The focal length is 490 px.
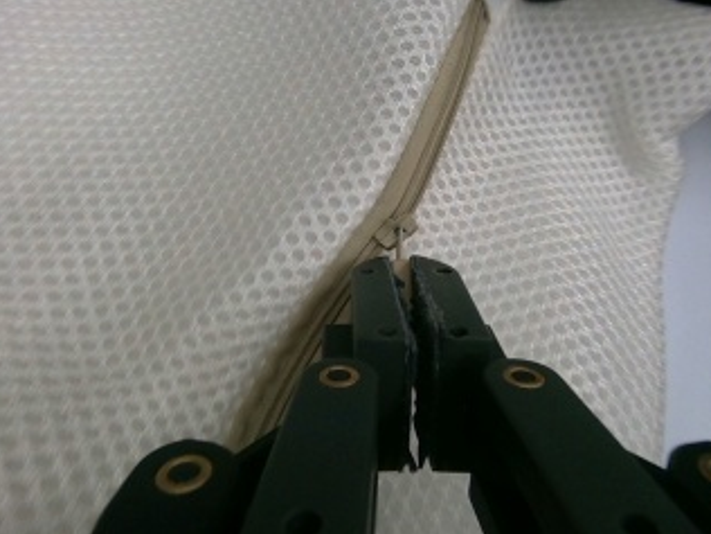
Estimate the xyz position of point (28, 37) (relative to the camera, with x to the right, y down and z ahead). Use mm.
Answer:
(-96, -67, 141)

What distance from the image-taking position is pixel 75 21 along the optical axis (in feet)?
0.48

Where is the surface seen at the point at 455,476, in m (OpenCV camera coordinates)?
(0.019, 0.040, 0.093)

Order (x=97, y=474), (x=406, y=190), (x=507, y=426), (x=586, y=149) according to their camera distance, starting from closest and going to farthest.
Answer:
(x=507, y=426) → (x=97, y=474) → (x=406, y=190) → (x=586, y=149)

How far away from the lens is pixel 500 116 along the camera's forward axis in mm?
148

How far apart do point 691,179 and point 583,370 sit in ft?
0.39

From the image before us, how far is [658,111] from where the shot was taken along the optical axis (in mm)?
165

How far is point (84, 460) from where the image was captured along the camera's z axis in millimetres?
83

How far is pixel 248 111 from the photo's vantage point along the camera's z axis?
124 mm

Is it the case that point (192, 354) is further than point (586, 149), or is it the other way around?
point (586, 149)

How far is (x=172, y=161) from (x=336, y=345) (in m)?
0.07

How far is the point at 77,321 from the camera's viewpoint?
9.2 cm

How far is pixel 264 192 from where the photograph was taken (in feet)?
0.36

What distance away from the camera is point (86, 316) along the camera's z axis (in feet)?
0.31

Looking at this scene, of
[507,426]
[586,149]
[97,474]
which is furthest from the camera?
[586,149]

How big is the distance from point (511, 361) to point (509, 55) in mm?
117

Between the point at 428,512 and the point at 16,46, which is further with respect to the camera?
the point at 16,46

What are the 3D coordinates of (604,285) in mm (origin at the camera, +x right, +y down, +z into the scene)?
(66, 5, 128)

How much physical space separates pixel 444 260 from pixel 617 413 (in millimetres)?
52

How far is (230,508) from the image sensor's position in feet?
0.17

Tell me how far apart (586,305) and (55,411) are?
0.383 feet

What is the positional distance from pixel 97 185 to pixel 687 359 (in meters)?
0.17

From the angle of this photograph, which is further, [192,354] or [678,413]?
[678,413]
